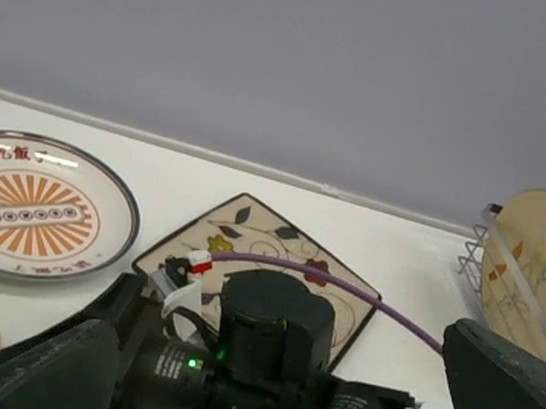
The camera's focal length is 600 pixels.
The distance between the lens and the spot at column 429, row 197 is 906 millimetres.
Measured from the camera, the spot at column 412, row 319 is 703 millimetres away.
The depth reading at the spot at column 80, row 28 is 696 millimetres.
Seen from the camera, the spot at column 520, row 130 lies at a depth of 841 millimetres.
